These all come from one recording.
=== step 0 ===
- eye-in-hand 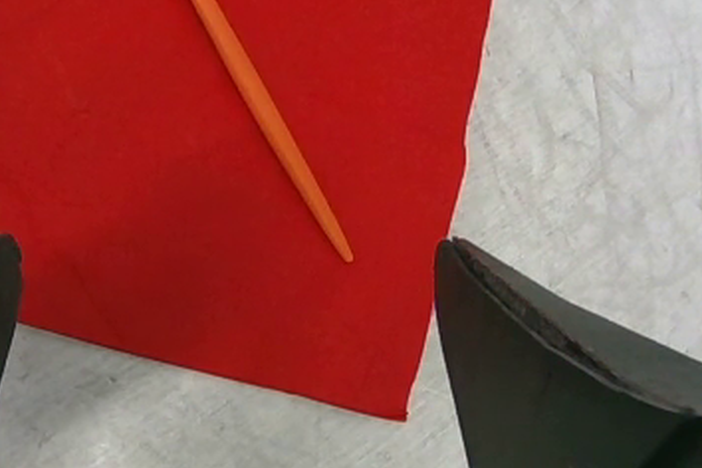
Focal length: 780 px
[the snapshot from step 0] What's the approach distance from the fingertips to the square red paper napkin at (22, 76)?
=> 3.4 inches
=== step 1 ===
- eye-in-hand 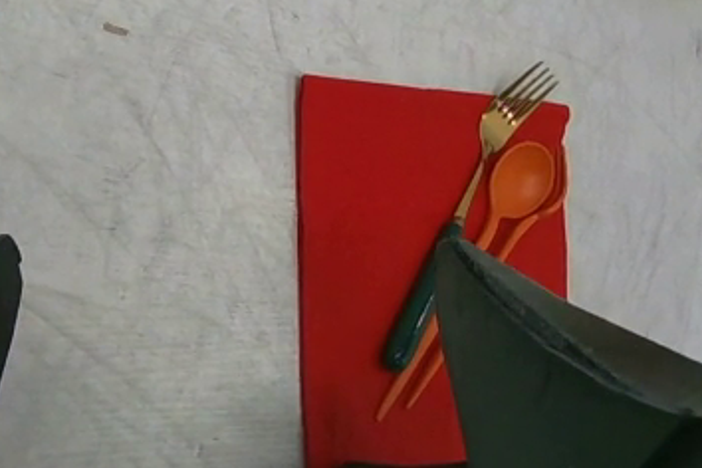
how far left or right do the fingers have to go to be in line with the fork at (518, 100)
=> right: 6.0 inches
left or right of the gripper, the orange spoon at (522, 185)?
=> right
